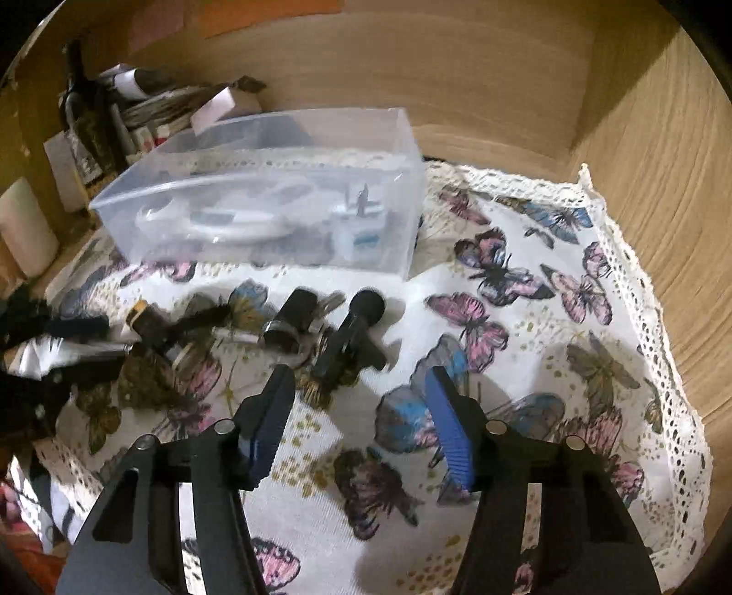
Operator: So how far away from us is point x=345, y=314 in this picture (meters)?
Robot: Approx. 0.164 m.
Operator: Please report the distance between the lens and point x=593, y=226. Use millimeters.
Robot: Approx. 211 mm.
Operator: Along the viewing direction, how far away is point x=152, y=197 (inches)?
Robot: Approx. 5.5 in.
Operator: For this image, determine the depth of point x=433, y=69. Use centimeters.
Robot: Approx. 24.0 cm.
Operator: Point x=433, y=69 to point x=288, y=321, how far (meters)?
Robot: Approx. 0.325 m.
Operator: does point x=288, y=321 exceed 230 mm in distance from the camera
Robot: No.
